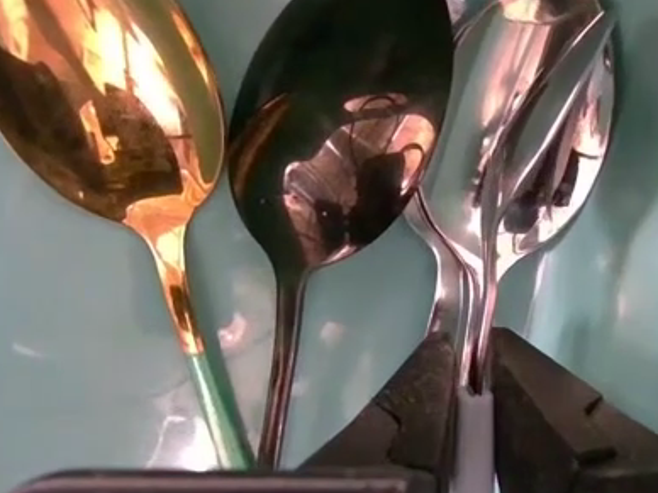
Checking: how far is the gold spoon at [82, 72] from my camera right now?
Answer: about 11.5 cm
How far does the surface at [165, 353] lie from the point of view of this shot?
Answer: about 15.0 cm
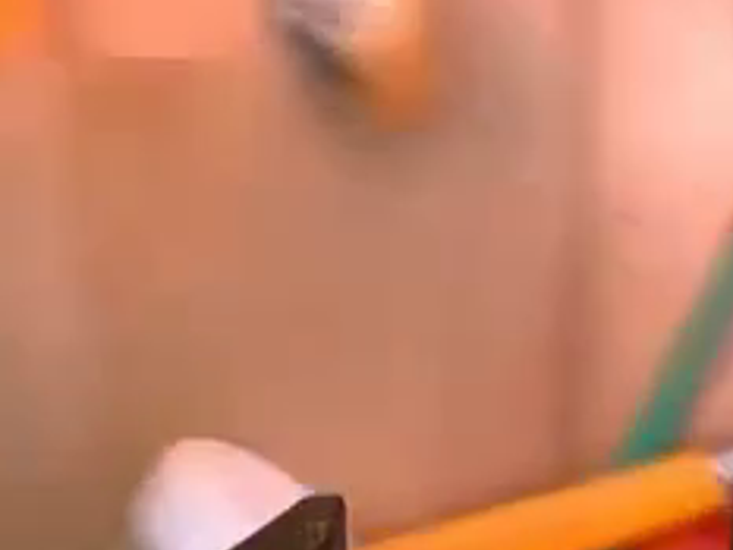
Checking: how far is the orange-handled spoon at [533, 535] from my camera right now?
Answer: about 21.3 cm
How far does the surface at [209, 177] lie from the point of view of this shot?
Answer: about 22.7 cm
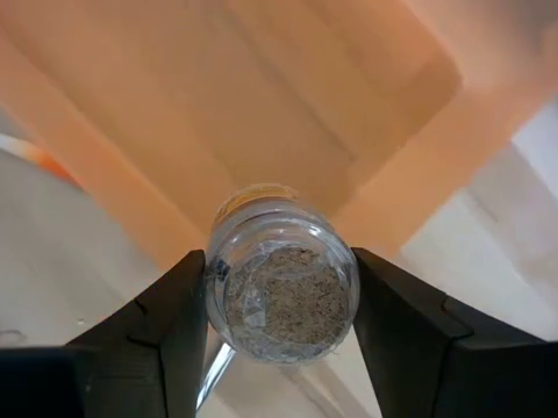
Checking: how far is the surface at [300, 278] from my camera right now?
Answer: about 9.0 cm
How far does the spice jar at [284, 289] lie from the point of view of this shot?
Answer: about 8.9 cm
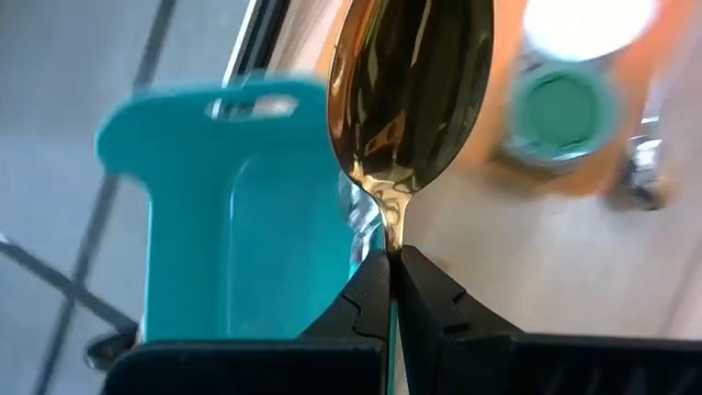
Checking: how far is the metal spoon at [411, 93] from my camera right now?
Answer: about 9.4 cm
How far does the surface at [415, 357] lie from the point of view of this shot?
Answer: about 7.5 cm
